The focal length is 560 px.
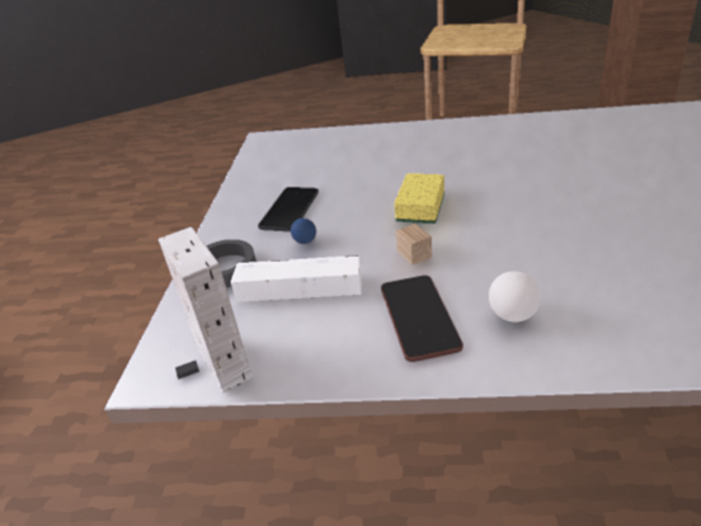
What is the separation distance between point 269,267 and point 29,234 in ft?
6.546

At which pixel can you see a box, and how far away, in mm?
(207, 308), 611 mm

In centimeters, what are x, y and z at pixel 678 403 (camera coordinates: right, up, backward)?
(37.1, -15.9, -62.1)

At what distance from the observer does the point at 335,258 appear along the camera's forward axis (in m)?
0.816

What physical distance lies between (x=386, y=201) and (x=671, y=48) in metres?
1.355

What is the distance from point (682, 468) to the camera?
1.215 meters

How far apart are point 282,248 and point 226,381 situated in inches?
11.78

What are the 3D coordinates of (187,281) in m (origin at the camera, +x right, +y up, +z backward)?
(-0.168, -0.019, -0.583)

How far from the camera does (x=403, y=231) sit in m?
0.852

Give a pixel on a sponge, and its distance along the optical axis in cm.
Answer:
(419,198), 92.8 cm

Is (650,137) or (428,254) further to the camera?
(650,137)

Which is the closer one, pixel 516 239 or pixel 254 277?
pixel 254 277

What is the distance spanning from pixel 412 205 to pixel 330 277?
8.68 inches

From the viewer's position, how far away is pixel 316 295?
80.6cm

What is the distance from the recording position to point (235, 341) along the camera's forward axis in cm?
65.3

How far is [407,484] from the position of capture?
1263 mm

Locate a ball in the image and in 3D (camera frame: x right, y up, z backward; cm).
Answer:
(302, 230), at (-7.6, 5.2, -89.6)

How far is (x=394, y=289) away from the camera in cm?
79.2

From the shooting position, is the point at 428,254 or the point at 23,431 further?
the point at 23,431

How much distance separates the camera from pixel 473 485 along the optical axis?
124.2 centimetres
